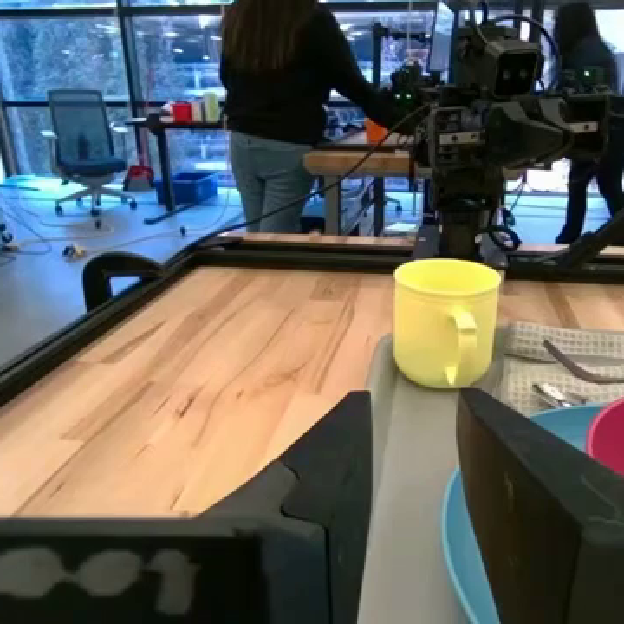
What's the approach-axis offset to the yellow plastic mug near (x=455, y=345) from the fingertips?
Approx. 294 mm.
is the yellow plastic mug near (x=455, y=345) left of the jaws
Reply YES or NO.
NO
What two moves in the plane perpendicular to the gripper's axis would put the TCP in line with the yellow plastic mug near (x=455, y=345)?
Right: 54 mm; down: 109 mm.
